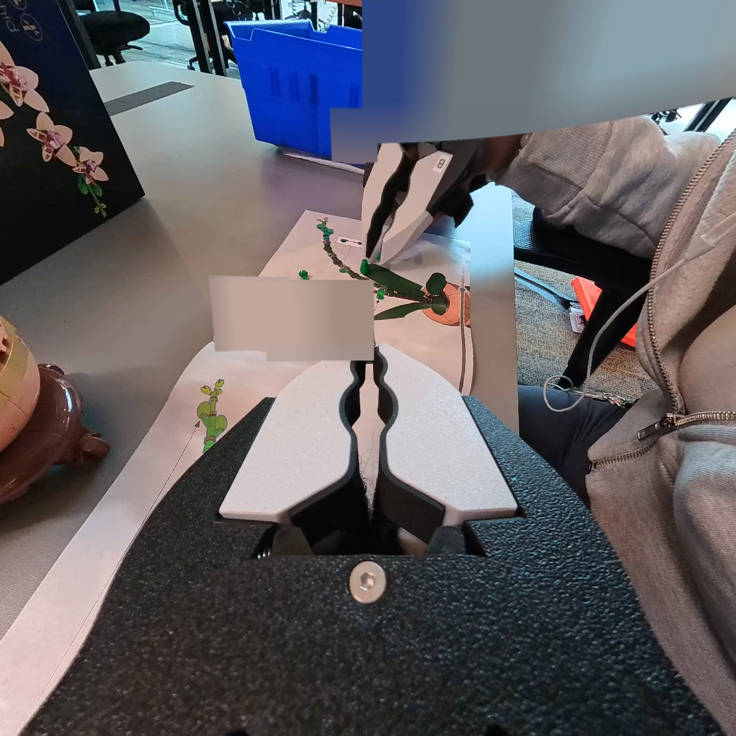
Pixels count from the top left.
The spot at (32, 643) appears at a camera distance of 11.5 centimetres.
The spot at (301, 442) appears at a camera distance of 8.0 centimetres.
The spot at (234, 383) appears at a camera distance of 19.1 centimetres.
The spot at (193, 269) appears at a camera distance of 25.3 centimetres.
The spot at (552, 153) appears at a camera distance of 25.9 centimetres.
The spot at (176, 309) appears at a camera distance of 22.5 centimetres.
